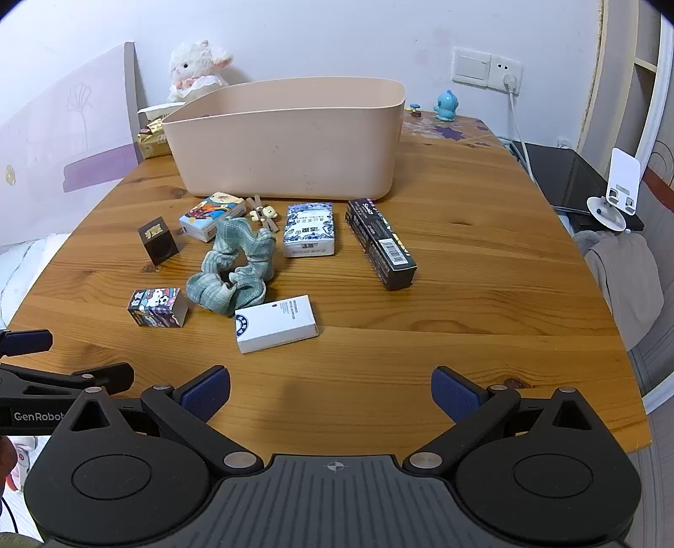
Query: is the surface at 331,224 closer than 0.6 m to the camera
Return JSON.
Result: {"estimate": true}
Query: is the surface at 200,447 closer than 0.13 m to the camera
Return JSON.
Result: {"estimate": true}
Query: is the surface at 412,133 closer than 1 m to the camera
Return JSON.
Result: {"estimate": true}
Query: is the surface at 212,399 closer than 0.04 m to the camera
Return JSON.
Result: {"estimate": false}
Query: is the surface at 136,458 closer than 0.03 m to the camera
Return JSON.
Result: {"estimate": false}
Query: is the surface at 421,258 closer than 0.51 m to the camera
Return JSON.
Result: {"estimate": true}
